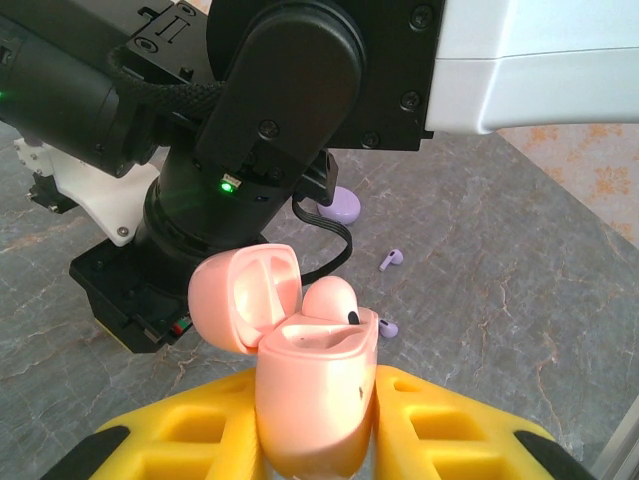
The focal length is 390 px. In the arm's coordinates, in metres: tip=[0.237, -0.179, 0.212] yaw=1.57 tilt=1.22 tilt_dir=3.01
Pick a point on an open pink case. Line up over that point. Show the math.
Open pink case: at (311, 414)
Spot straight below the gripper: (319, 386)
Error right in the picture ≈ -0.010 m
Error up in the picture ≈ -0.015 m
Picture right, in the arm's axes = (cos(yaw), sin(yaw)) = (cos(1.57), sin(1.57)) = (0.001, 1.000)
Picture up, in the arm's axes = (-sin(yaw), cos(yaw)) = (-1.000, 0.001)
Move = error right * picture right + error up * picture up = -0.010 * (0.001, 1.000) + (-0.015) * (-1.000, 0.001) = (0.015, -0.010) m
Target = tip + move = (0.237, -0.179) + (0.015, -0.010) = (0.252, -0.189) m
Distance to move = sqrt(0.015^2 + (-0.010)^2) = 0.018 m
Lined up before moving (within 0.02 m)? 0.018 < 0.02, so yes
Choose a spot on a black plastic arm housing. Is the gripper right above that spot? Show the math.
Black plastic arm housing: at (174, 41)
Spot straight below the gripper: (319, 386)
Error right in the picture ≈ -0.061 m
Error up in the picture ≈ 0.104 m
Picture right, in the arm's axes = (cos(yaw), sin(yaw)) = (cos(1.57), sin(1.57)) = (0.001, 1.000)
Picture up, in the arm's axes = (-sin(yaw), cos(yaw)) = (-1.000, 0.001)
Move = error right * picture right + error up * picture up = -0.061 * (0.001, 1.000) + 0.104 * (-1.000, 0.001) = (-0.104, -0.061) m
Target = tip + move = (0.237, -0.179) + (-0.104, -0.061) = (0.133, -0.240) m
Distance to move = sqrt((-0.104)^2 + (-0.061)^2) = 0.121 m
Lined up (within 0.02 m)? 0.121 >= 0.02, so no
